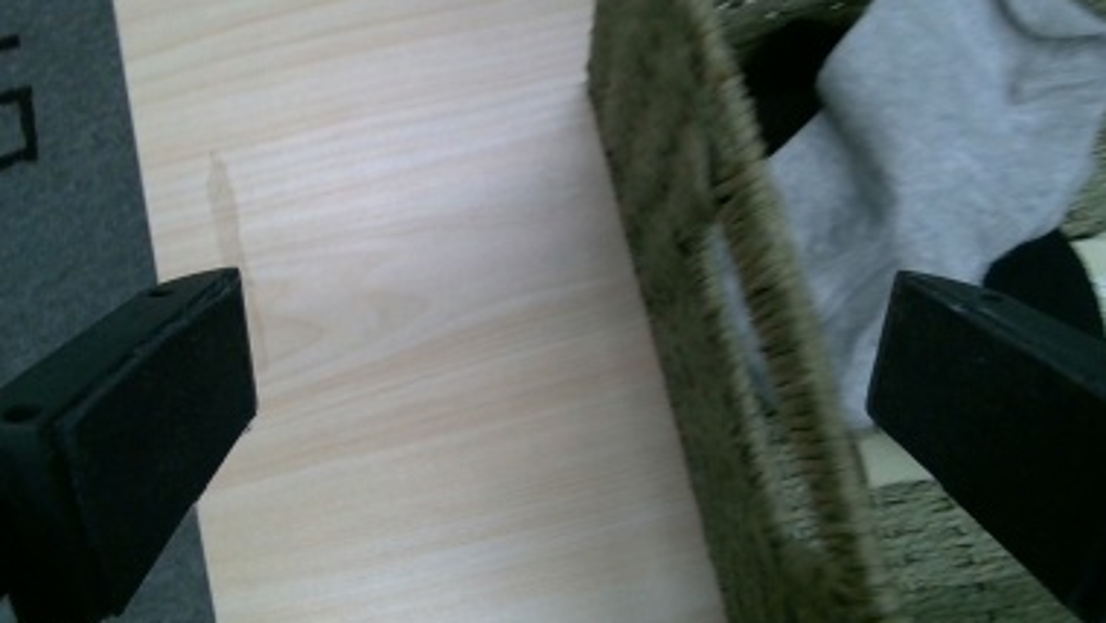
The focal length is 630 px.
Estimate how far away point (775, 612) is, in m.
0.168
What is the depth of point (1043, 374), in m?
0.066
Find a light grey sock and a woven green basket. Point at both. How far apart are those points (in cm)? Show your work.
Light grey sock: at (935, 167), depth ≈ 18.9 cm
Woven green basket: at (851, 560), depth ≈ 11.7 cm
Offset across the image ≈ 10.8 cm
Depth offset = 18.9 - 11.7 = 7.2 cm
Straight-line distance = sqrt(offset across the image^2 + depth offset^2) = sqrt(10.8^2 + 7.2^2) = 13.0 cm
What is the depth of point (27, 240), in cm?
91.7
